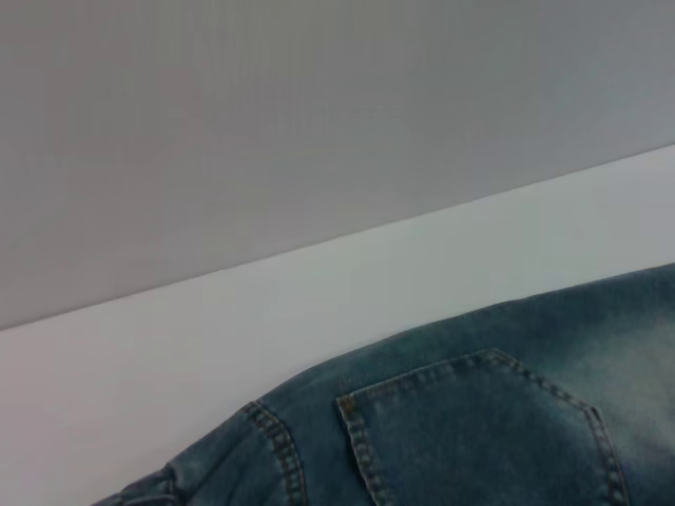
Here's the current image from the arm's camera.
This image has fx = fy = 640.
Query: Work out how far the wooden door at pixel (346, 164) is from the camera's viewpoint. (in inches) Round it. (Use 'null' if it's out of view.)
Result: null
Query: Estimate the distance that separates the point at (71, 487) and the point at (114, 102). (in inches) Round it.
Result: 8
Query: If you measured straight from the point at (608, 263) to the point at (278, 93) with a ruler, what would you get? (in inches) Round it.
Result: 10
